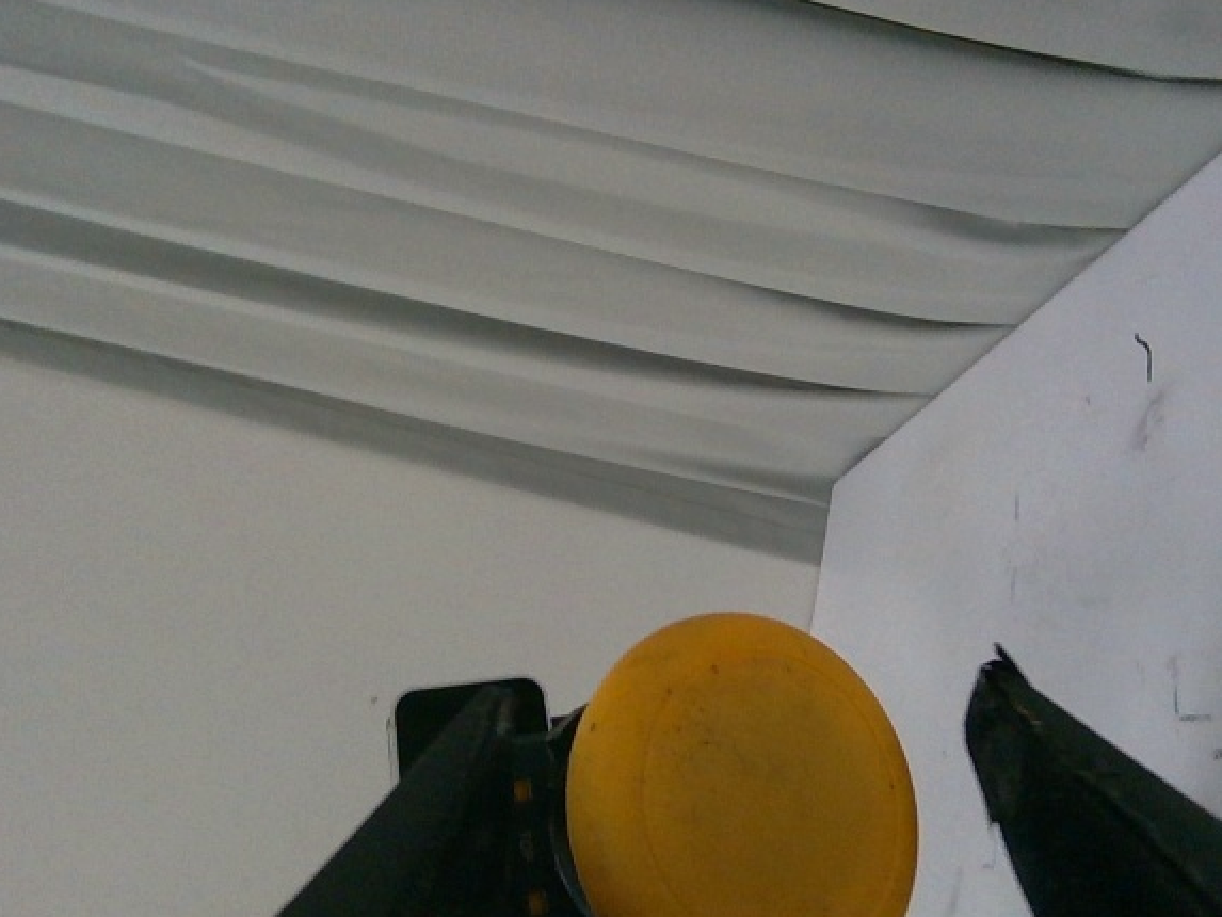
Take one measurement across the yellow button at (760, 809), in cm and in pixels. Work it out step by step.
Real span ≈ 3.4 cm
Endpoints: (568, 809), (913, 809)
Apparent span = 913 − 568 = 345 px
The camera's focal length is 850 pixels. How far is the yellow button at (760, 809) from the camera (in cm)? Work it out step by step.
Depth = focal length × real span / apparent span = 850 × 3.4 / 345 = 8.4 cm
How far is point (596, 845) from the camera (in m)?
0.07
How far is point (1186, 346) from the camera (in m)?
0.41
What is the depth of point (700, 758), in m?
0.08
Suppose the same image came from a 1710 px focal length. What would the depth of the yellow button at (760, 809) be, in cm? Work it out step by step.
Depth = focal length × real span / apparent span = 1710 × 3.4 / 345 = 16.9 cm
